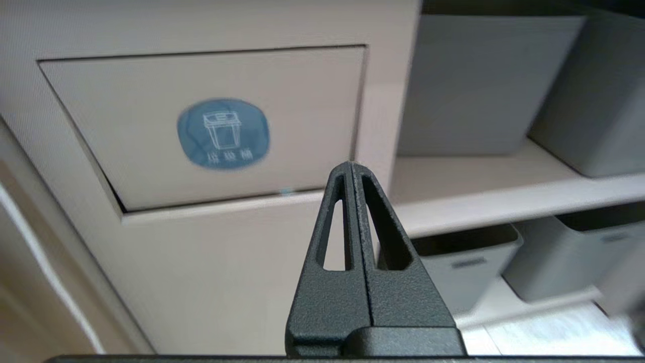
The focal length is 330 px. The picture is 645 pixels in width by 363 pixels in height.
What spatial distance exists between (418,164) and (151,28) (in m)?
0.592

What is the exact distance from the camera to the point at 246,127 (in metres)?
0.376

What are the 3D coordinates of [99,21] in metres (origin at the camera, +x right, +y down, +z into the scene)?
(-0.187, -0.138, 0.273)

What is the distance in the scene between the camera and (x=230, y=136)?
37.8 centimetres

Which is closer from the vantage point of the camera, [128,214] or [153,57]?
[153,57]

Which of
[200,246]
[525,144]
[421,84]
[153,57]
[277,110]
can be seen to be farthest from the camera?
[525,144]

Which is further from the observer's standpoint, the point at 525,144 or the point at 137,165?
the point at 525,144

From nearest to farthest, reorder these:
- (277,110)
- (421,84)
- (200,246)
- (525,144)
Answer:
(277,110) < (200,246) < (421,84) < (525,144)

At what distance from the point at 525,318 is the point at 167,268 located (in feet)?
3.123

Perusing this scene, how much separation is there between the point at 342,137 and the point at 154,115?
21.4cm

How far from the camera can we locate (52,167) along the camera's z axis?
336mm

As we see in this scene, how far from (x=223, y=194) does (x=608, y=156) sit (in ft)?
2.416

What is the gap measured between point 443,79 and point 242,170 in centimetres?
42.7

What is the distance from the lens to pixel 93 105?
31.4cm

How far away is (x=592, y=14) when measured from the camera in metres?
0.581

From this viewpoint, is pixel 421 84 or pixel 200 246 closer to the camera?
pixel 200 246

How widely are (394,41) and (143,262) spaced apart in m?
0.427

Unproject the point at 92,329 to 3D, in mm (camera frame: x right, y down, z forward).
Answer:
(-281, 176, 399)

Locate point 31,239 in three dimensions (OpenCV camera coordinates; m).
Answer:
(-0.277, 0.051, 0.311)

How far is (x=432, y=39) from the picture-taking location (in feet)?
1.861

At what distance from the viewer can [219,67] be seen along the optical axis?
0.321 m

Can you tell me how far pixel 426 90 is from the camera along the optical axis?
24.88 inches

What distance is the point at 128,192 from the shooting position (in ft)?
1.296
